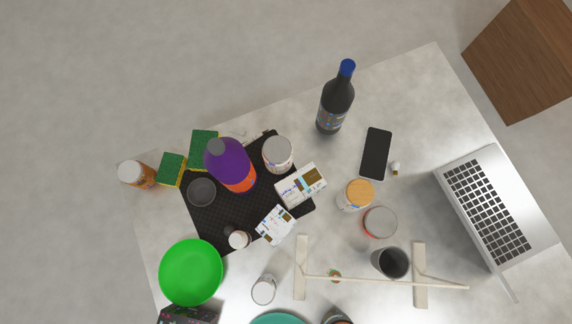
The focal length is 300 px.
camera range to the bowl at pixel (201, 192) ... 0.83m
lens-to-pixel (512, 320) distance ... 0.74m
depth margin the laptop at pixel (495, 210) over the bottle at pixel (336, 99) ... 0.13m
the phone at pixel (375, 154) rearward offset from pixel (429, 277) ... 0.13m
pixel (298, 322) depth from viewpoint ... 0.73m
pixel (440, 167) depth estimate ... 0.83m
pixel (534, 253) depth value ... 0.77m
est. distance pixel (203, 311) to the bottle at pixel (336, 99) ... 0.60m
